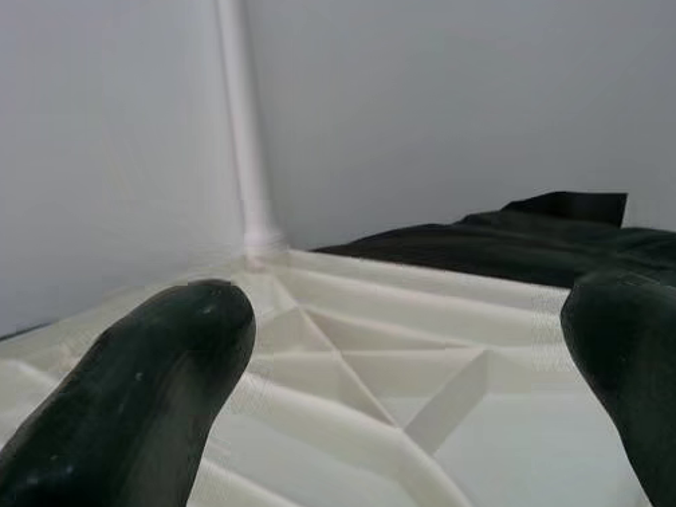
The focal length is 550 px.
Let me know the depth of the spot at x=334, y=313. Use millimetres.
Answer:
Its depth is about 460 millimetres.
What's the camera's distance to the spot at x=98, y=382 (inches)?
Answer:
2.6 inches.
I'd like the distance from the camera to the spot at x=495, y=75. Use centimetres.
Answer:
I'd say 81.2 centimetres.
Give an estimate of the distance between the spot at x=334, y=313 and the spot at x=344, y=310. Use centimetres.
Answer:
About 0.8 centimetres, straight-line.
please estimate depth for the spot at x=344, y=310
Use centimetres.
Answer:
Maybe 46.0 centimetres.
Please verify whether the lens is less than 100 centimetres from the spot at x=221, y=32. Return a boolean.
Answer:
True
